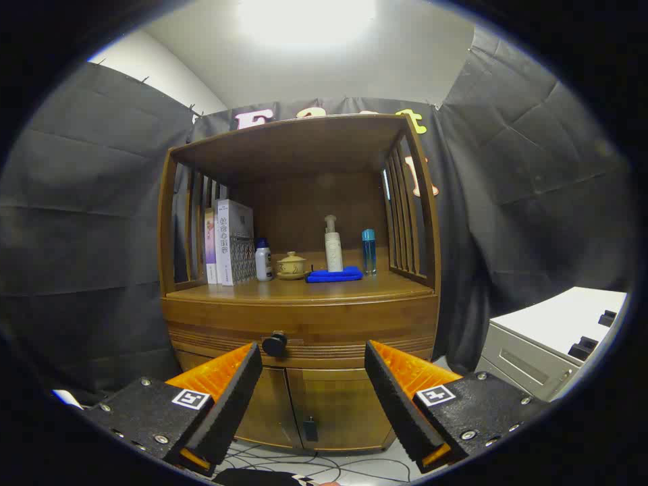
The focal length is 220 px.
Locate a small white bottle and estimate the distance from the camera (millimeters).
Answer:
(263, 260), 585 millimeters

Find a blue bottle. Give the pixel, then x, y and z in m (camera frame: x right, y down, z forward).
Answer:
(369,251), at (0.127, 0.026, 0.604)

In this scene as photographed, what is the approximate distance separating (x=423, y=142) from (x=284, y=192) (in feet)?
3.536

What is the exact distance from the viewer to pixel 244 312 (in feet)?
1.143

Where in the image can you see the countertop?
(303, 289)

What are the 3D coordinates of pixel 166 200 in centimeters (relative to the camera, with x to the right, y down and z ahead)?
(-34.4, -11.4, 38.9)

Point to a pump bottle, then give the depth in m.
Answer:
(333, 244), 0.618 m

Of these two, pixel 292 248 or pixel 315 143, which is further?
pixel 292 248

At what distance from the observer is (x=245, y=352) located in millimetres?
122

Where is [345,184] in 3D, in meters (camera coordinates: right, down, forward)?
(0.074, -0.221, 0.707)

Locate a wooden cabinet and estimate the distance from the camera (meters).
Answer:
(303, 317), 0.340 meters

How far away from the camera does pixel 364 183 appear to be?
2.303ft

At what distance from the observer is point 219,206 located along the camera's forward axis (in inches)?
20.71

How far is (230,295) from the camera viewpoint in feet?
1.314

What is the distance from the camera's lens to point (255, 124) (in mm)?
1290

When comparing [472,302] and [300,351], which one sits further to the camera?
[472,302]

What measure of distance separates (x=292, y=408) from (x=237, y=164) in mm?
699

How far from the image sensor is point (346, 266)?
692 mm

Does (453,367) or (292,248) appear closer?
(292,248)

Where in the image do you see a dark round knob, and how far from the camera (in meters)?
(275, 343), 0.299 meters

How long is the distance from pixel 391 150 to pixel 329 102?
3.866 ft

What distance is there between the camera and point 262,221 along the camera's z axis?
2.362ft

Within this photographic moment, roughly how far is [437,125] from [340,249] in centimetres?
135.2
